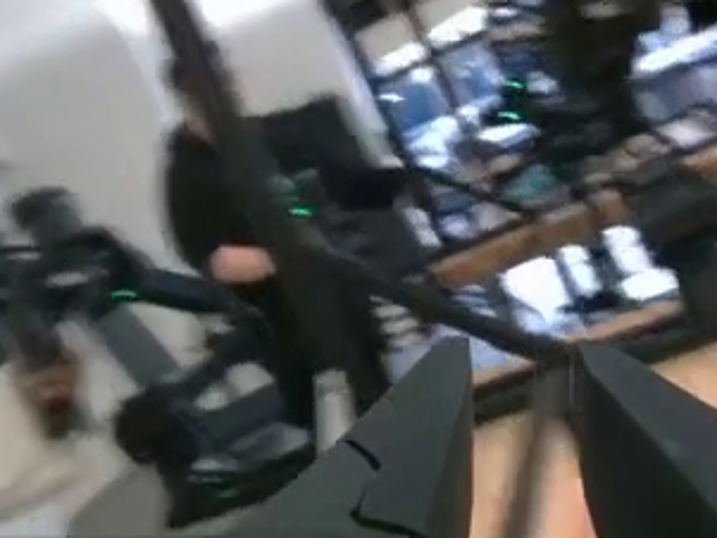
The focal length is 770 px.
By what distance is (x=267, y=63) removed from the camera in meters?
4.345

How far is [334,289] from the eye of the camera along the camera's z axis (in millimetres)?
799

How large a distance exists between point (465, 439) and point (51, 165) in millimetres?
4892

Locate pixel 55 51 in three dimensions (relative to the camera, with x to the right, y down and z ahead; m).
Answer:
(-1.652, -1.211, 4.510)

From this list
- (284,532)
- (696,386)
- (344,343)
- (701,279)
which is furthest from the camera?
(344,343)

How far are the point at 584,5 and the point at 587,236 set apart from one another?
1249 millimetres

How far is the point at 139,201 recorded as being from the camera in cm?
446.6

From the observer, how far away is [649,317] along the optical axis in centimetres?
79.0

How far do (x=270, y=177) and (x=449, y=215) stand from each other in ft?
4.731

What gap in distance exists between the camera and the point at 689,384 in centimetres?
62.9

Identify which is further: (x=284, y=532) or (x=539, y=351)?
(x=539, y=351)

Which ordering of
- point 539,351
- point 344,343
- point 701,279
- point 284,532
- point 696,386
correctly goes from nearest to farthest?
point 284,532 < point 696,386 < point 701,279 < point 539,351 < point 344,343

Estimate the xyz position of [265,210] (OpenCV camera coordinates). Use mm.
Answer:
(-90, -60, 804)

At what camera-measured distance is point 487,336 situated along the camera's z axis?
0.750 metres

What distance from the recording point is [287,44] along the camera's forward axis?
430.3cm

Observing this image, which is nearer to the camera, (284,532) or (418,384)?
(284,532)

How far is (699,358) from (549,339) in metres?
0.146

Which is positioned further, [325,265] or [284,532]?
[325,265]

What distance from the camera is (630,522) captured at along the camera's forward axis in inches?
3.24

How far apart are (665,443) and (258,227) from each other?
75.0 cm

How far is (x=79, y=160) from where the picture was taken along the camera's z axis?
456.3 cm

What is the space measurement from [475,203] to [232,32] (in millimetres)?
2645

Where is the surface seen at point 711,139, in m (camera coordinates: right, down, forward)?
(0.850, -0.313, 1.773)
